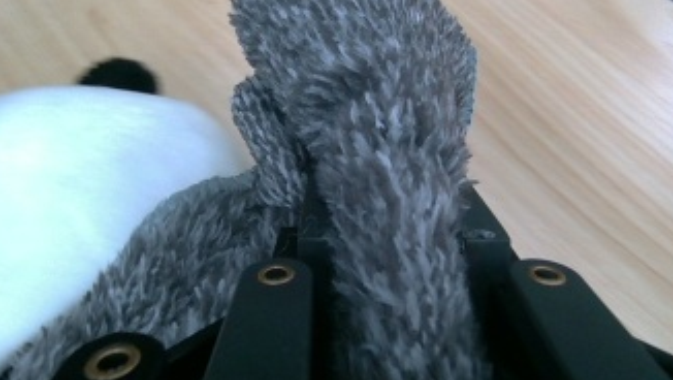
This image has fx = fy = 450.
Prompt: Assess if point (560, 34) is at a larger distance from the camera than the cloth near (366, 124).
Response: Yes.

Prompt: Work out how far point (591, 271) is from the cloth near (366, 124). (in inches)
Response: About 6.9in.

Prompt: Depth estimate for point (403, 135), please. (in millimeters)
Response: About 86mm.

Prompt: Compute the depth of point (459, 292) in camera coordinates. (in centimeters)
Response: About 7.2cm.

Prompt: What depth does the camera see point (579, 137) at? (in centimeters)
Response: About 22.8cm.

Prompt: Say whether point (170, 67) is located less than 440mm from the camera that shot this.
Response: Yes.

